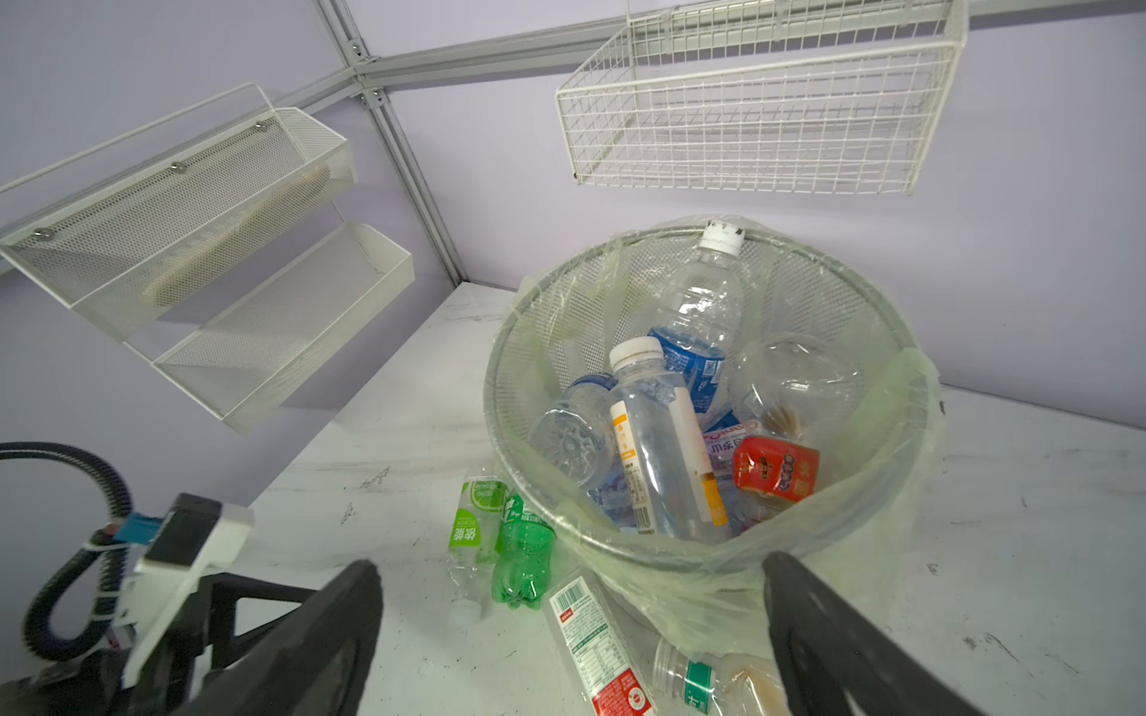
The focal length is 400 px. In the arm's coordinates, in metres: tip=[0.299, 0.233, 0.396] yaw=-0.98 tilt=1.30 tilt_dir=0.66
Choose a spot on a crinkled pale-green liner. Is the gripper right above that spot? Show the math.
Crinkled pale-green liner: pixel (899, 403)
Going straight down, the gripper lands: below the picture
Error right in the picture ≈ 0.156 m
Error up in the picture ≈ 0.098 m
Picture right, in the arm's axes = (cos(yaw), sin(yaw)) = (cos(-0.98), sin(-0.98)) = (0.557, -0.830)
Picture up, in the arm's axes = (-sin(yaw), cos(yaw)) = (0.830, 0.557)
Move = error right * picture right + error up * picture up = 0.156 * (0.557, -0.830) + 0.098 * (0.830, 0.557) = (0.168, -0.075) m
Target = tip + move = (0.299, 0.233) + (0.168, -0.075) = (0.467, 0.158) m
Distance to move = sqrt(0.168^2 + (-0.075)^2) = 0.184 m
Lined up (within 0.02 m)? 0.184 >= 0.02, so no
